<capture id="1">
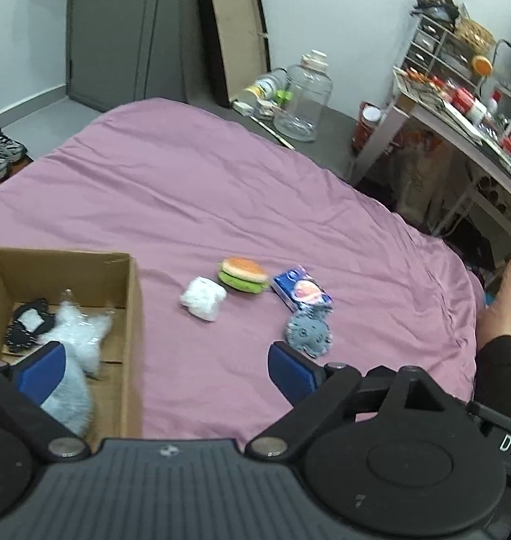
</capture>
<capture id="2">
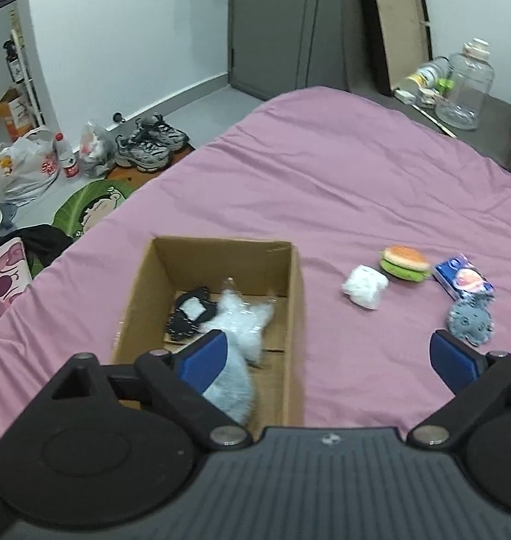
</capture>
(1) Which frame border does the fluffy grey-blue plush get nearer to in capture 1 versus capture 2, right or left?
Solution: left
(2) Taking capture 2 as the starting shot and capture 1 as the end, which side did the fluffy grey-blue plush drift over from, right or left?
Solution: right
